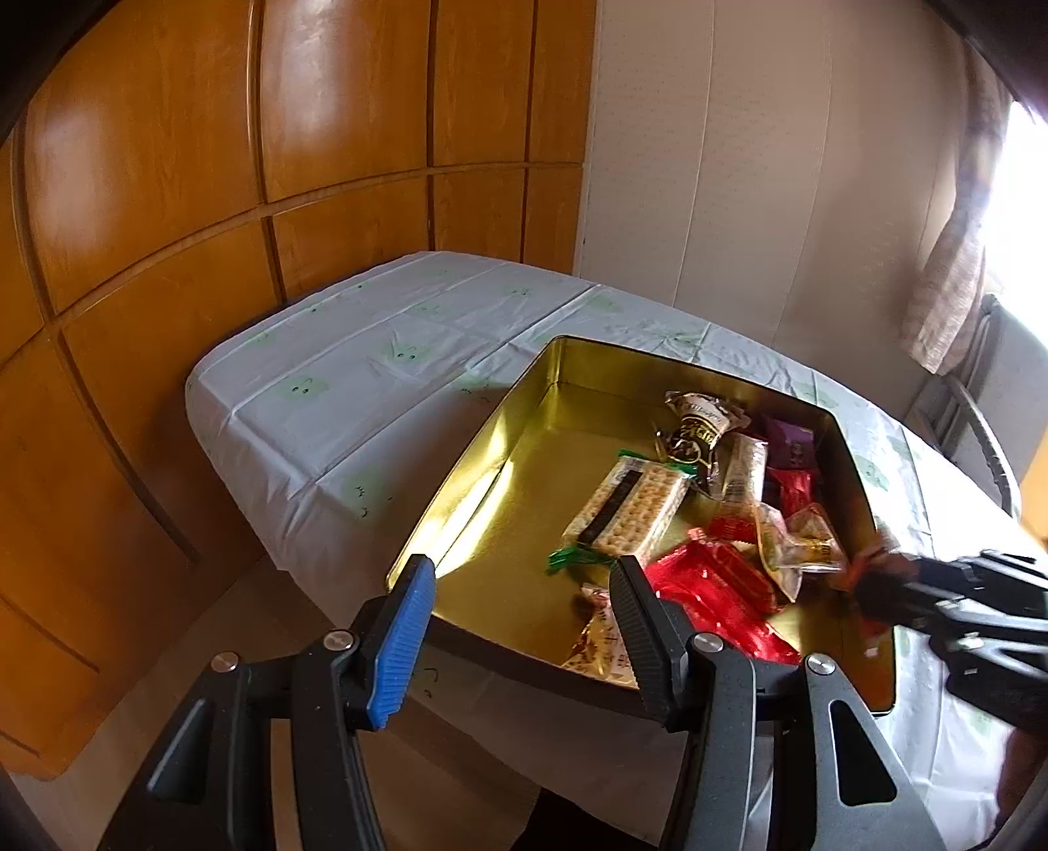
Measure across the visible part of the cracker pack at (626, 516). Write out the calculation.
Physical span ≈ 5.2 cm
Edge pixels: (590, 495), (662, 538)
Apparent span = √((662 - 590)² + (538 - 495)²) = 84 px
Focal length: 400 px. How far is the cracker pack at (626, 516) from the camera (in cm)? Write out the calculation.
Depth = focal length × physical span / apparent span = 400 × 5.2 / 84 = 24.8 cm
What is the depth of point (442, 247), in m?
0.839
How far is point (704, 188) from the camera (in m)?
0.993
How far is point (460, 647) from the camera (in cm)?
17.6
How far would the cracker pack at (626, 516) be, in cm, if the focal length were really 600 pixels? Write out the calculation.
Depth = focal length × physical span / apparent span = 600 × 5.2 / 84 = 37.1 cm
